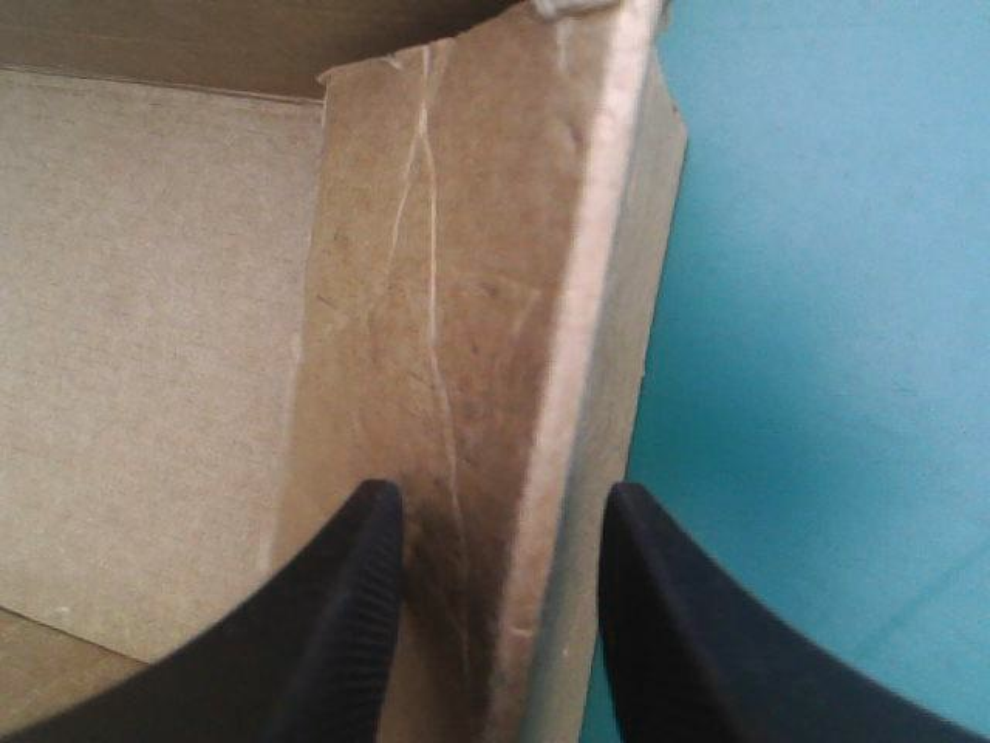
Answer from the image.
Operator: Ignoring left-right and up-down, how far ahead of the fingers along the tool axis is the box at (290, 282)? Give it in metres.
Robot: 0.10m along the approach axis.
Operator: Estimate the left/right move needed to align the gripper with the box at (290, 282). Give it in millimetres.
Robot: Something like 57mm left.
